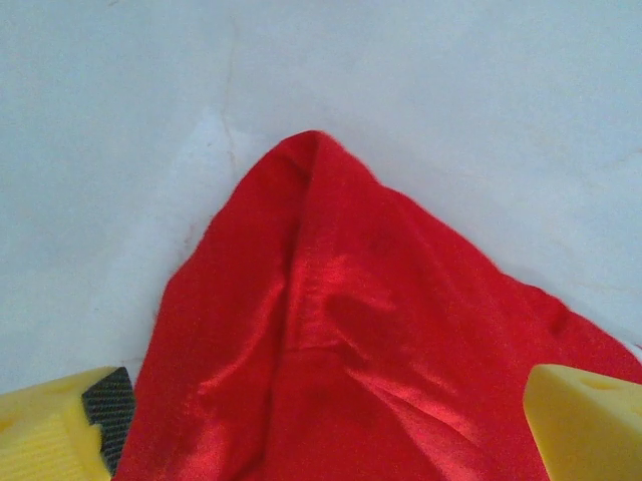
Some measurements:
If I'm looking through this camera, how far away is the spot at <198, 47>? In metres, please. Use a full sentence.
In this image, the depth of the spot at <198, 47> is roughly 0.161 m.
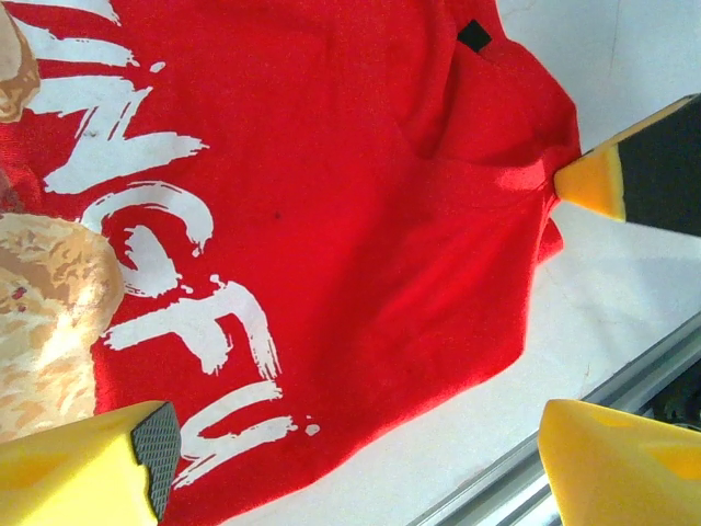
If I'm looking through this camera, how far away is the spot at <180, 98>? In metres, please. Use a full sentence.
In this image, the depth of the spot at <180, 98> is roughly 0.176 m.
